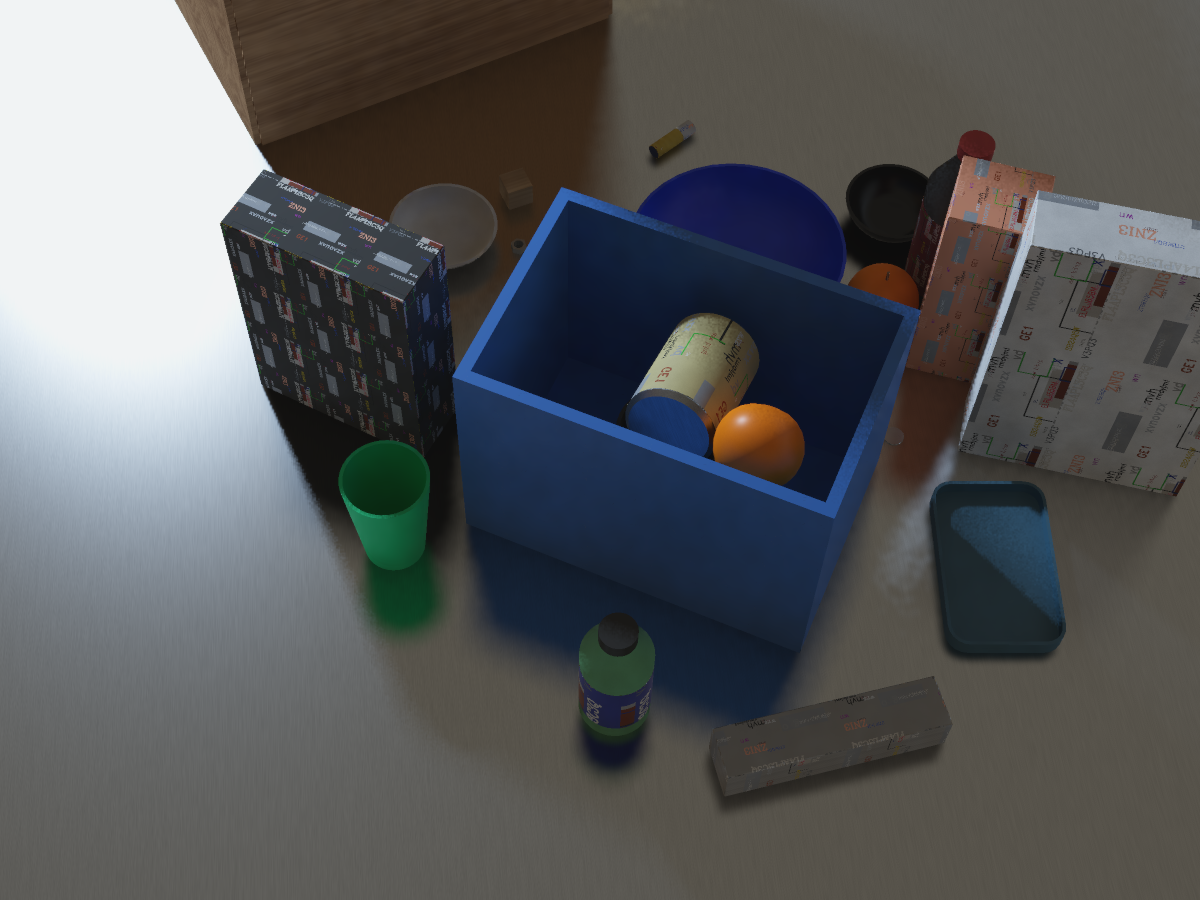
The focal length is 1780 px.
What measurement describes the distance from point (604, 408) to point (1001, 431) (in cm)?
34.2

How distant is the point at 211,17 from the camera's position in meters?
1.658

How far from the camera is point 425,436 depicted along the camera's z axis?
1.519 metres

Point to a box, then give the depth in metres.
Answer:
[344, 310], 1.398 metres

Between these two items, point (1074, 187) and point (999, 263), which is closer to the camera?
point (999, 263)

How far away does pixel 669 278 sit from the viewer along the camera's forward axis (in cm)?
143.7

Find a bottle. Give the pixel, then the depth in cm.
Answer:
[615, 675], 132.3 cm

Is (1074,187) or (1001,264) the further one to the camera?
(1074,187)

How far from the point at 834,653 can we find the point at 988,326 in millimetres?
313

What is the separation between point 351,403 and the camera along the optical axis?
1519 millimetres

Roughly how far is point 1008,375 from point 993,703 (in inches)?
10.43

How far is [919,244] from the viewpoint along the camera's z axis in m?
1.578

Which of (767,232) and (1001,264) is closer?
(1001,264)

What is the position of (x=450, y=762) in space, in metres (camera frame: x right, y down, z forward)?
(-0.117, 0.244, 1.391)

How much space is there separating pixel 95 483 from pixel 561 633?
1.388ft

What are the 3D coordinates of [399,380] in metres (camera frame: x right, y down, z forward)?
(-0.163, -0.056, 1.445)

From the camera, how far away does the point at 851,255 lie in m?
1.664

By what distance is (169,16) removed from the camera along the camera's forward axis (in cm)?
181.3

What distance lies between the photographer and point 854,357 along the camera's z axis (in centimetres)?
142.1
